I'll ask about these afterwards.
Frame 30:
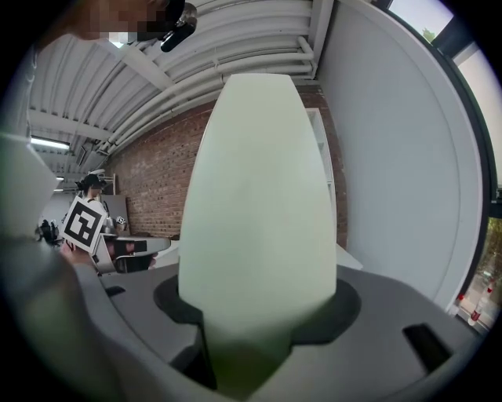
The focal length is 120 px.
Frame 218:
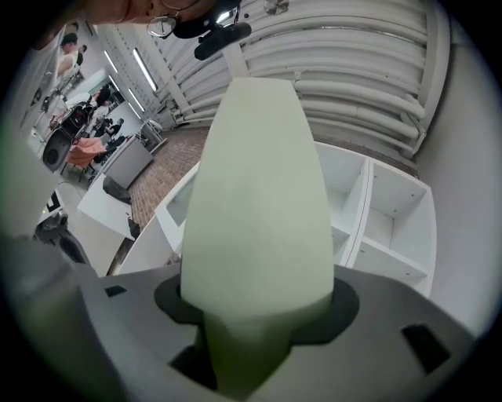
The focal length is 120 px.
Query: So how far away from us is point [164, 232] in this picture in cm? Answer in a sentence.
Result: The depth at point [164, 232] is 37.6 centimetres.
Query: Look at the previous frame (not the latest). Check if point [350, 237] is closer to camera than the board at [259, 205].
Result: Nope.
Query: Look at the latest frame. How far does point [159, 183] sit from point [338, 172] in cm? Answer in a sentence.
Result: The distance of point [338, 172] from point [159, 183] is about 178.5 centimetres.
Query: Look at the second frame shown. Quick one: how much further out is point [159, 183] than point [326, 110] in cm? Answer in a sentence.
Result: The difference in camera distance, point [159, 183] minus point [326, 110], is 54.2 centimetres.
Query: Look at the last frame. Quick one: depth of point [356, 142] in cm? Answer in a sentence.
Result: Measured from the camera, point [356, 142] is 80.5 centimetres away.
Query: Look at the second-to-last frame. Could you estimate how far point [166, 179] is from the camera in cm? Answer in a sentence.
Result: Point [166, 179] sits 141.9 centimetres from the camera.
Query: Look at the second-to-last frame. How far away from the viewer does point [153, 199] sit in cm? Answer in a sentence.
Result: Looking through the camera, point [153, 199] is about 148.0 centimetres away.
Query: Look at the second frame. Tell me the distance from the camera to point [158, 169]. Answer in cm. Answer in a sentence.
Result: Measured from the camera, point [158, 169] is 151.4 centimetres away.
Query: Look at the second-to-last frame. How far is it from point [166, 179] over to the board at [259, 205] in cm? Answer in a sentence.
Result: The actual distance between point [166, 179] and the board at [259, 205] is close to 184.9 centimetres.
